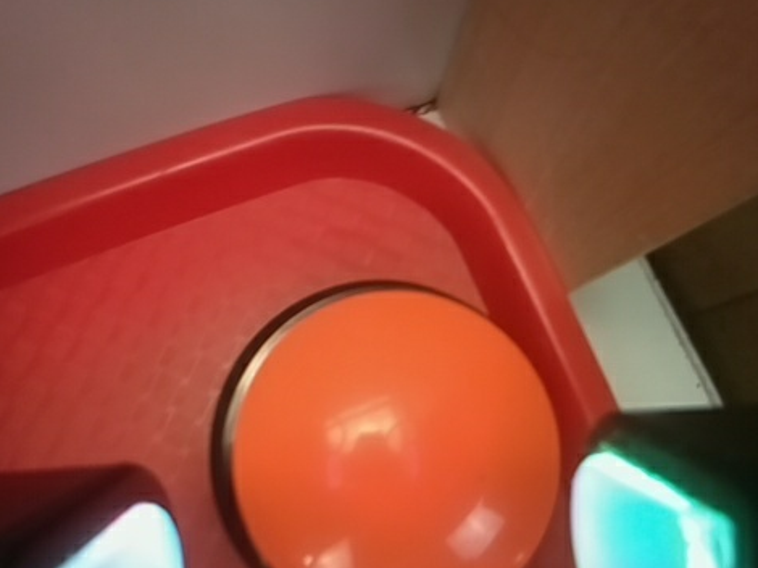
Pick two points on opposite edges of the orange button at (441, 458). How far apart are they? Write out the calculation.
Real size ~ 7.1 cm
Edges: (231, 458), (557, 458)
Apparent size = 557 - 231 = 326 px
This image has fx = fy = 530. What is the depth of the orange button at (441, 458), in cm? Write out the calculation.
Depth = focal length * real size / apparent size = 530 * 7.1 / 326 = 11.5 cm
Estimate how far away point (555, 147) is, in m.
0.13
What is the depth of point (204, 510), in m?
0.14
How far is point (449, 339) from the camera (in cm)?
12.1
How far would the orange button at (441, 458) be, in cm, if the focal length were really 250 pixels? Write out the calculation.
Depth = focal length * real size / apparent size = 250 * 7.1 / 326 = 5.4 cm
